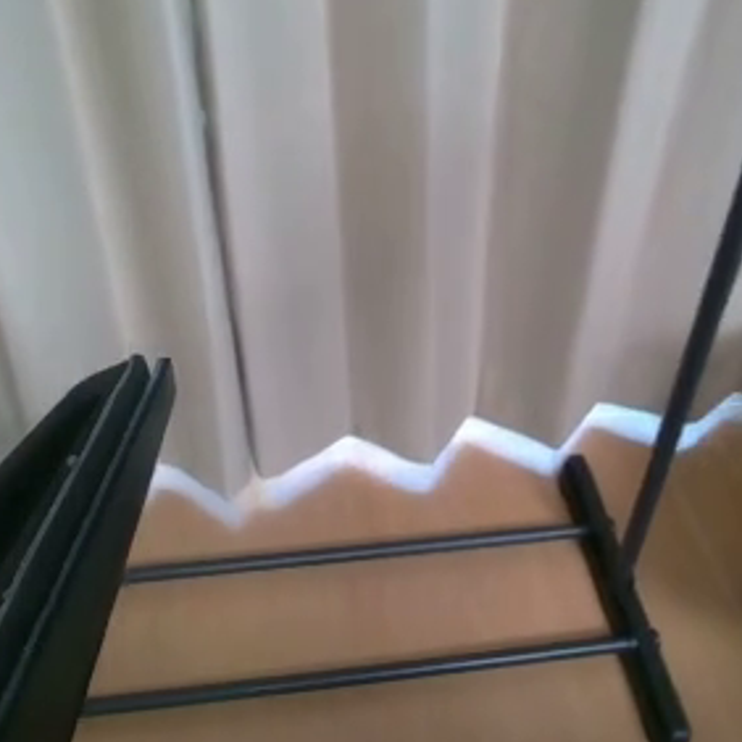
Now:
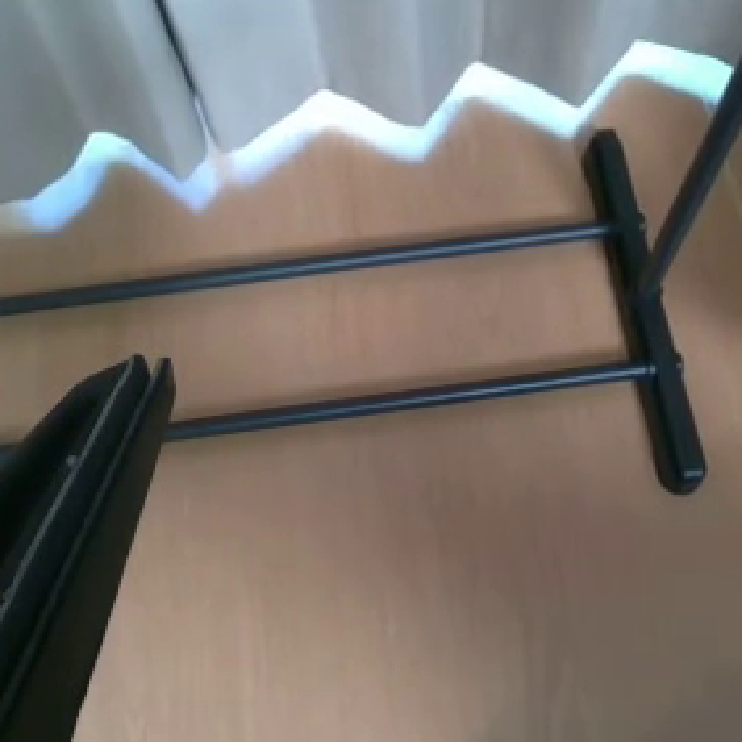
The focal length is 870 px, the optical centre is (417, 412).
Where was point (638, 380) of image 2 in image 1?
[621, 653]
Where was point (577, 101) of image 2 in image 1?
[554, 444]
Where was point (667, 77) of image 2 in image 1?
[623, 431]
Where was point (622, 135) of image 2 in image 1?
[589, 461]
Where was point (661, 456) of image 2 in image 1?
[649, 723]
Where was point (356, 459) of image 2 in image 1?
[373, 728]
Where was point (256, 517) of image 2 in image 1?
out of view
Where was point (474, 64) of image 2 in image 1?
[470, 418]
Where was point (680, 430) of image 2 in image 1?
[663, 700]
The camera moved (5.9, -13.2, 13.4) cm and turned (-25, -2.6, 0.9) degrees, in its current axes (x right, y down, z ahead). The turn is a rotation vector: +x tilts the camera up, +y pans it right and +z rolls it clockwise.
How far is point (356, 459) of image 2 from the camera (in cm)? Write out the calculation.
Match in image 1: (373, 728)
Lens distortion: small
With the camera's turn undone = (373, 728) rotated by (25, 2.6, -0.9) degrees = (416, 335)
Parallax in y = 335 − 459 = -124 px
Pixels from centre = 335 − 412 = -77 px
Depth = (focal length × move down − pixels from centre × move ahead) / parallax = (870 × (-13.2) − (-77) × 13.4) / (-124) = (-11484 − (-1031.8)) / (-124) = -10452.2 / (-124) = 84.3 cm
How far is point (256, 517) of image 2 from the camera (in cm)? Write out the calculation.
Match in image 1: out of view, so can't triangulate
Depth ≈ 84.2 cm
